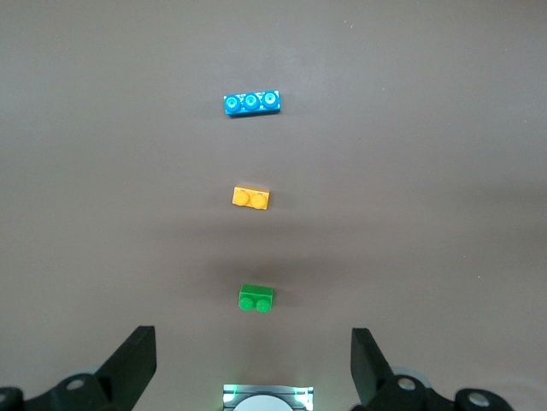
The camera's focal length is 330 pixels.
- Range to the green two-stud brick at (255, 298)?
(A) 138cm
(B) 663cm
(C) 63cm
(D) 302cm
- (C)
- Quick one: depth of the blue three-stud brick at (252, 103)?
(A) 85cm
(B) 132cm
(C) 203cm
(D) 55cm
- (D)
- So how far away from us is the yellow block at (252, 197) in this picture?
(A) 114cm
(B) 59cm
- (B)
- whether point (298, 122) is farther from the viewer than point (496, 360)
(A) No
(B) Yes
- (A)
